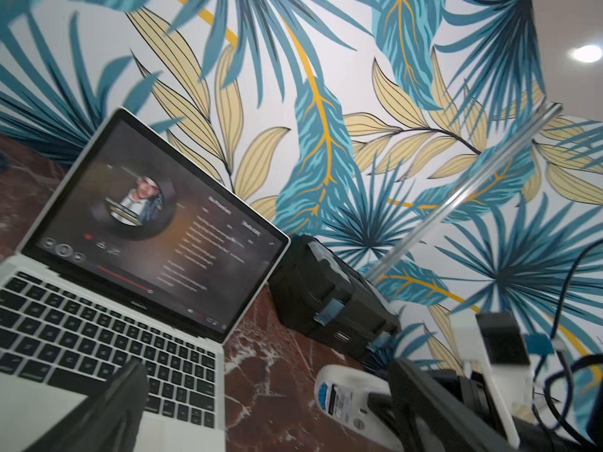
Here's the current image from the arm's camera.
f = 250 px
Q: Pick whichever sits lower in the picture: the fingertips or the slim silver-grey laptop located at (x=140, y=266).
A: In the picture, the fingertips appear lower than the slim silver-grey laptop located at (x=140, y=266).
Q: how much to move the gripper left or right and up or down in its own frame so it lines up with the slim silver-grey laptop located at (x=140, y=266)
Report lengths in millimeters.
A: Move the gripper 176 mm to the left and 120 mm down.
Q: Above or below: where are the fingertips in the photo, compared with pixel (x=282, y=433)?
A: In the photo, the fingertips are above pixel (x=282, y=433).
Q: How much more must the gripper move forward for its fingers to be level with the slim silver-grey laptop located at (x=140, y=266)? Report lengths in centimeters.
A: Still 22.9 cm.
